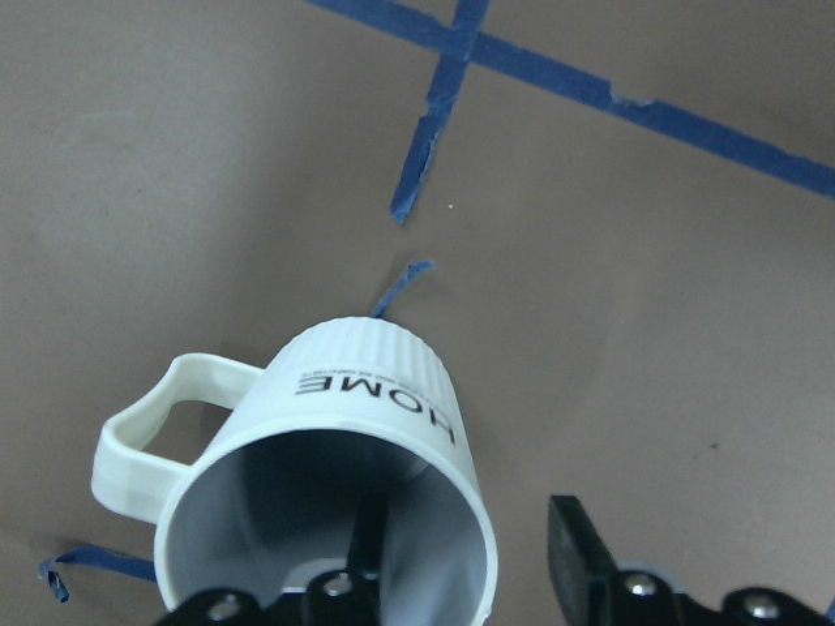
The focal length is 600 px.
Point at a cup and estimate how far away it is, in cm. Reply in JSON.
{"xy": [349, 417], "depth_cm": 14.1}
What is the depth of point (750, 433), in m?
0.248
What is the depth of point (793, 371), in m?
0.241
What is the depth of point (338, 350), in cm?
19.0
